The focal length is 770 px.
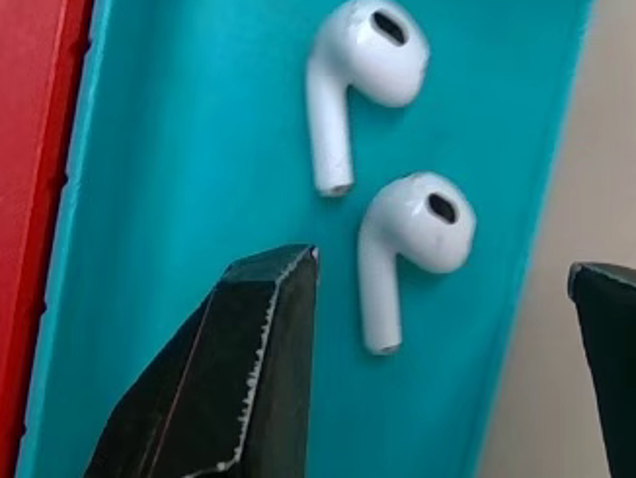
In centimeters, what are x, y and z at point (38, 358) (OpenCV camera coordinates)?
(-3.2, 1.4, 9.2)

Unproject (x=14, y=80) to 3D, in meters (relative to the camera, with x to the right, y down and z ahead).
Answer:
(-0.047, -0.025, 0.125)

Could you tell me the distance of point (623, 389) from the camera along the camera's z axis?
0.084 meters

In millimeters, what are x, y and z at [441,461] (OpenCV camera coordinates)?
(23, 40, 139)

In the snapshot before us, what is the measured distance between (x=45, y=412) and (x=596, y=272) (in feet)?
0.228

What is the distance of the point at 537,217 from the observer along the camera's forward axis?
13.4cm

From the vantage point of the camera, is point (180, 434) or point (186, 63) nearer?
point (180, 434)

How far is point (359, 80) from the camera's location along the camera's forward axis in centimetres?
12.1

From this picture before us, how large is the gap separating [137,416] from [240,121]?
6.7cm

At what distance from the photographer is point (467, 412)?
0.138m

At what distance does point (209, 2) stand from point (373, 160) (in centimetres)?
3.6

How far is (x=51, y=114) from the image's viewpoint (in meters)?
0.095

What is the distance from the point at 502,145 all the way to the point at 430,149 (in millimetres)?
13

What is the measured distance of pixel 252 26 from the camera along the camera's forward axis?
123mm

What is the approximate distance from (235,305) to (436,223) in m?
0.054

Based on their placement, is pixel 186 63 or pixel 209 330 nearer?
pixel 209 330

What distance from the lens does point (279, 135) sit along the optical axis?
0.127 meters

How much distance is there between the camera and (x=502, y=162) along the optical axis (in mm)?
132

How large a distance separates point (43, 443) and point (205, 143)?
0.051 metres

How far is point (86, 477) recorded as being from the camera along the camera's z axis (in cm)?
6.4

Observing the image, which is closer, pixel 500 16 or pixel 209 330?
pixel 209 330
